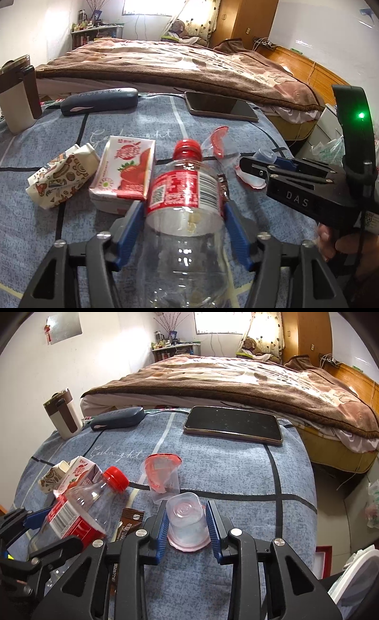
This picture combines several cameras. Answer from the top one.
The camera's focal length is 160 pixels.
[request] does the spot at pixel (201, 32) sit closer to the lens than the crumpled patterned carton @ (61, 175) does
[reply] No
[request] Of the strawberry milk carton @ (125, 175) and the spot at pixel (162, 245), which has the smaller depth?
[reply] The spot at pixel (162, 245)
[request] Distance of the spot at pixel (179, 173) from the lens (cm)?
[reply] 11.5 centimetres
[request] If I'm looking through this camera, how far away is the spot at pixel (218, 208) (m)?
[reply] 0.104 metres
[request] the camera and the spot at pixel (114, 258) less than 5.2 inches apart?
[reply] Yes
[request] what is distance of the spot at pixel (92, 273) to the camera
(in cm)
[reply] 4.3 centimetres
